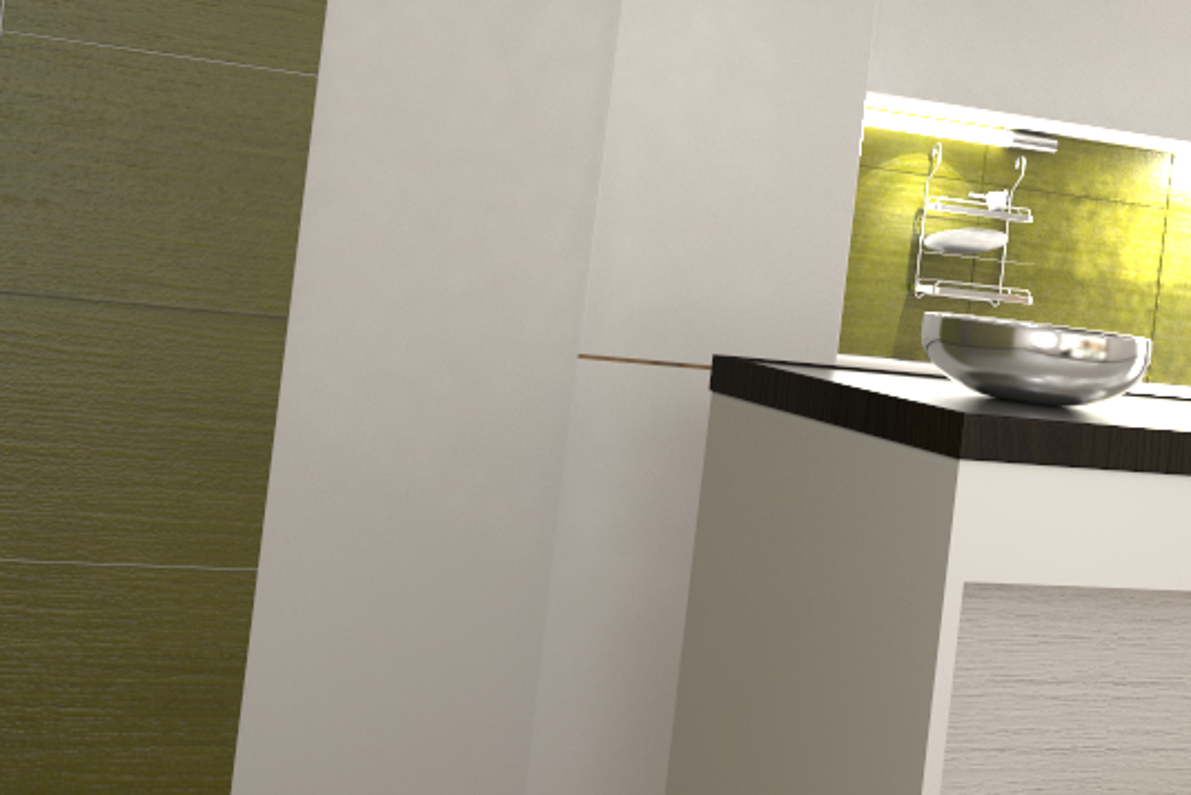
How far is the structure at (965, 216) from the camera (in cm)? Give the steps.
Opposite edges: (937, 143), (937, 299)
Real size ~ 34.7 cm
Size in pixels = 299 - 143 = 156 px
Focal length ~ 1970 px
Distance from the camera = focal length * real size / size in pixels = 1970 * 34.7 / 156 = 438.2 cm
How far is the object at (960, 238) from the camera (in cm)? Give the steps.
Opposite edges: (922, 240), (1007, 240)
Real size ~ 18.6 cm
Size in pixels = 1007 - 922 = 85 px
Distance from the camera = focal length * real size / size in pixels = 1970 * 18.6 / 85 = 431.1 cm
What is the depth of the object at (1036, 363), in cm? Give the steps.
Opposite edges: (924, 349), (1143, 376)
Real size ~ 30.6 cm
Size in pixels = sqrt((1143 - 924)**2 + (376 - 349)**2) = 221 px
Distance from the camera = focal length * real size / size in pixels = 1970 * 30.6 / 221 = 272.8 cm
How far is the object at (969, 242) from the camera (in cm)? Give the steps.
Opposite edges: (921, 242), (1007, 242)
Real size ~ 18.8 cm
Size in pixels = 1007 - 921 = 86 px
Distance from the camera = focal length * real size / size in pixels = 1970 * 18.8 / 86 = 430.7 cm
